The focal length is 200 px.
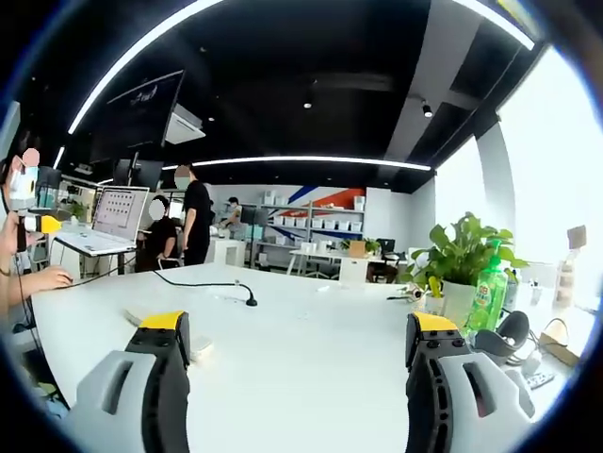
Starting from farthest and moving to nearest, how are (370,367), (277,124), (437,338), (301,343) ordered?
(277,124) → (301,343) → (370,367) → (437,338)

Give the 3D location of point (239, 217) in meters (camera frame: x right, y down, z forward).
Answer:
(-1.352, -0.201, 4.421)

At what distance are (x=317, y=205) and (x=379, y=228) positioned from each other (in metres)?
1.839

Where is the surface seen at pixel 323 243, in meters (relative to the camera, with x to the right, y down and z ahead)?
(0.403, 0.286, 3.193)

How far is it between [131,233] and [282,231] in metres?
4.954

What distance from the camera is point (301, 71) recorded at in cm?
189.5

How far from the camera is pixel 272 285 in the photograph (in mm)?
872

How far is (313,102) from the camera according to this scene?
251.7cm

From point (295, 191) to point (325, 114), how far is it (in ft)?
10.039

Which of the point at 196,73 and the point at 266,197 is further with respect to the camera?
the point at 266,197

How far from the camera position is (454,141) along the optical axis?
234.3cm

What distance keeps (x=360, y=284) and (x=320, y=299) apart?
0.400m

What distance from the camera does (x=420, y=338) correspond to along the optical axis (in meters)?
0.071

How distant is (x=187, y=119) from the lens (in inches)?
97.10

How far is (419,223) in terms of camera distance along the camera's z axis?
4256 mm

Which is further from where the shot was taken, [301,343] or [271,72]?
[271,72]

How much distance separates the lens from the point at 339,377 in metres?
0.259
